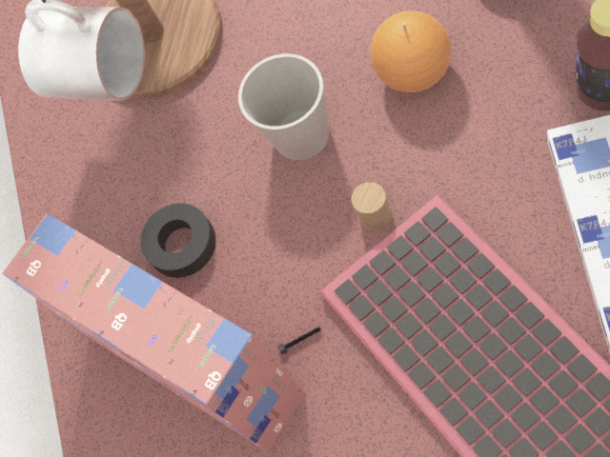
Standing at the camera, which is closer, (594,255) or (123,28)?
(594,255)

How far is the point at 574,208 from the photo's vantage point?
820mm

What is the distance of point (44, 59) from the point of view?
85.4 centimetres

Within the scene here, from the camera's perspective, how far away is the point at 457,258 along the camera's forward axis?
832 millimetres

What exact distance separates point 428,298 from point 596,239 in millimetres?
140

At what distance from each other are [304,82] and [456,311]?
0.804ft

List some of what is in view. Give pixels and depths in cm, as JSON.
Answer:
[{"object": "bolt", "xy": [299, 339], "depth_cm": 84.3}, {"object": "cup", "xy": [284, 103], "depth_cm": 92.3}]

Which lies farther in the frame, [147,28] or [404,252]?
[147,28]

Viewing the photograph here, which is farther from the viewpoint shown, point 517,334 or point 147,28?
point 147,28

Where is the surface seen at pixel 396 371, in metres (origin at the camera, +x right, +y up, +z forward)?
(0.072, -0.114, 0.805)

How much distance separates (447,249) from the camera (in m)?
0.837

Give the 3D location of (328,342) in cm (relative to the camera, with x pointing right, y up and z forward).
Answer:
(1.9, -9.4, 84.3)

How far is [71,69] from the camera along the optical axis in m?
0.849

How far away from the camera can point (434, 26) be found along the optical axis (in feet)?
2.872

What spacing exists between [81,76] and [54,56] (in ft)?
0.092

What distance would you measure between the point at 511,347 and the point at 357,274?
0.139 metres

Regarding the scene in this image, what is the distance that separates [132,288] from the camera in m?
0.725

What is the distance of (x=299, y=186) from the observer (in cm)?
90.9
